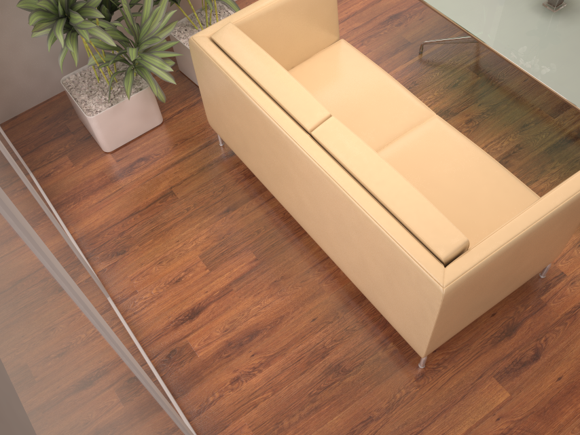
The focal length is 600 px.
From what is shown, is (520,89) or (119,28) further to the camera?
(119,28)

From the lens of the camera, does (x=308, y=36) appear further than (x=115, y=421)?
Yes

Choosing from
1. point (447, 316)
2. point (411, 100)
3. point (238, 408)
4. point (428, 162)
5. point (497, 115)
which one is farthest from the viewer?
point (497, 115)

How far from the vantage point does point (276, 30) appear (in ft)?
10.4

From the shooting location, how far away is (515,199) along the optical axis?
2757mm

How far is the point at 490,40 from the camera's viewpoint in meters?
3.15

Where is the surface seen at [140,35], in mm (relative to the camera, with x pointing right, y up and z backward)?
(-806, 975, -3278)

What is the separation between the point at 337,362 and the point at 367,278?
458 millimetres

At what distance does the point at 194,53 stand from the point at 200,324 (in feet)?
4.42

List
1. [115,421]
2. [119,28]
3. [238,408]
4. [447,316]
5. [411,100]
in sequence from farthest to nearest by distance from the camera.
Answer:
1. [119,28]
2. [411,100]
3. [238,408]
4. [447,316]
5. [115,421]

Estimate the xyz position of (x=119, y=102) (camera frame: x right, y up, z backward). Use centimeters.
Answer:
(-98, 66, -346)

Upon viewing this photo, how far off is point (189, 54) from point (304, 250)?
1461mm

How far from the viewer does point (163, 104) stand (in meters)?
3.87

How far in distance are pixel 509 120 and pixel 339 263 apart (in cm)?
149

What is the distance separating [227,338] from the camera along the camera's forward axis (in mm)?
2907

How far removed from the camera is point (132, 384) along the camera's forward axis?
3.75ft

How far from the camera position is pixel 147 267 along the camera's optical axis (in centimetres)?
318

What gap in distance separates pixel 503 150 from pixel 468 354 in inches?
49.9

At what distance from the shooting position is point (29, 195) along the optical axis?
6.07 ft

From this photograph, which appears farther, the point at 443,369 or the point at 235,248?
the point at 235,248

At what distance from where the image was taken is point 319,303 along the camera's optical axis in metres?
2.99

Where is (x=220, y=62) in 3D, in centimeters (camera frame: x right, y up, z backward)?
(-33, 72, -285)

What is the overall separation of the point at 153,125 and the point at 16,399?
140 inches
